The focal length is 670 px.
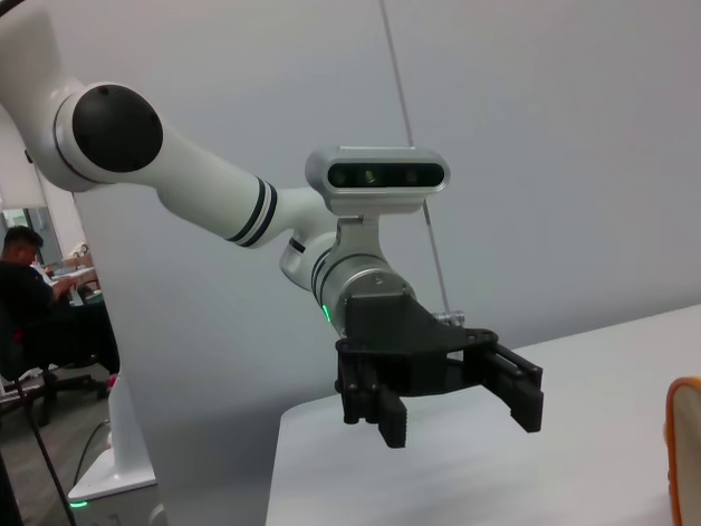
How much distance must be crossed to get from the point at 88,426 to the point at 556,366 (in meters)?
2.872

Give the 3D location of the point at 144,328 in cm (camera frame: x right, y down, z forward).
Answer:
(-24.5, 7.8, 81.0)

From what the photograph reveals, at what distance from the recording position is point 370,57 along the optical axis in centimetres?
79.3

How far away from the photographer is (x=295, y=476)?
603 mm

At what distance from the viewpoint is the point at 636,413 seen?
574 millimetres

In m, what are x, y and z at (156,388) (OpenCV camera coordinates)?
(-0.233, 0.150, 0.819)

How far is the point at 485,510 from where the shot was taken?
18.85 inches

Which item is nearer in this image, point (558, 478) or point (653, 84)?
point (558, 478)

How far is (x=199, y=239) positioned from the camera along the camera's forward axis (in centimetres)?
80.3

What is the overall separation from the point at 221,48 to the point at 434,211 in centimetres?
31.3

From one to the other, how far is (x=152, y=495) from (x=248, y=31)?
5.870 ft

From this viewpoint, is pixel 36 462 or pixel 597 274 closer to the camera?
pixel 597 274

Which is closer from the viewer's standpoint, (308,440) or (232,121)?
(308,440)

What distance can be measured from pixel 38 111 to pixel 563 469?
1.445 ft

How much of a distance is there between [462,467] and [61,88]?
1.327 ft

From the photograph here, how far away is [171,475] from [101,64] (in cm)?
49.1

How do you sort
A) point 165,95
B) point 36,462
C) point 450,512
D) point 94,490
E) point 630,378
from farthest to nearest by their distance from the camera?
point 36,462, point 94,490, point 165,95, point 630,378, point 450,512

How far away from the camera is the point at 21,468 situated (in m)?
2.646

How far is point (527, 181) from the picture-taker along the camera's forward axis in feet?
2.703

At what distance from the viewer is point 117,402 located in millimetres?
2103

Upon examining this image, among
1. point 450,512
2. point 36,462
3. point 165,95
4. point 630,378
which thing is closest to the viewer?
point 450,512

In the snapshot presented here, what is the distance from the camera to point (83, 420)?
3.243m

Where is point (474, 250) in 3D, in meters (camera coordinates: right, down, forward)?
(0.154, -0.015, 0.832)
